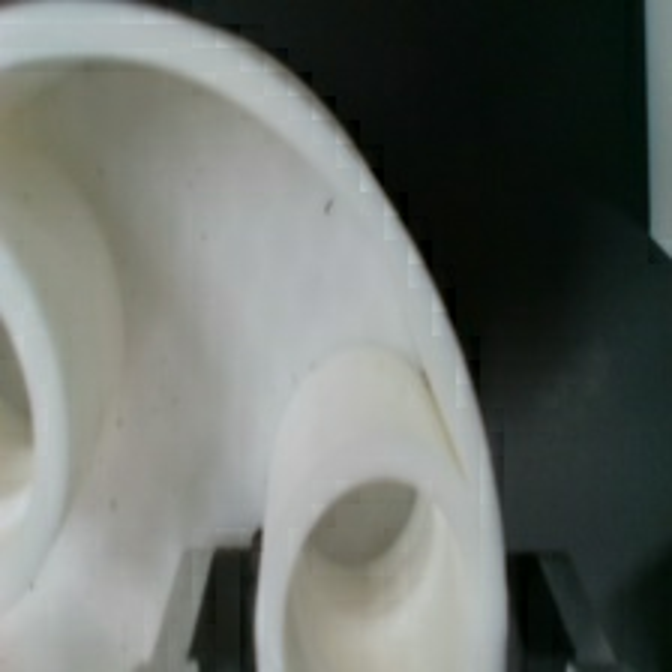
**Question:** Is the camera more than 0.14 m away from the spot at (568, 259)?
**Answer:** no

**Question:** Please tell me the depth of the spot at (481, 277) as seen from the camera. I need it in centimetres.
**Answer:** 9.2 cm

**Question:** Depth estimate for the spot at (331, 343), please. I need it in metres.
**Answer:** 0.106 m

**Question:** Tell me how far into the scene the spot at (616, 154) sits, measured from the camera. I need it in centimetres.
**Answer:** 9.0 cm

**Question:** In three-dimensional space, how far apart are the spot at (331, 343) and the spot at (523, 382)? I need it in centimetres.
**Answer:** 4.1 cm

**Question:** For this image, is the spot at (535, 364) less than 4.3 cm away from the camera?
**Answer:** no

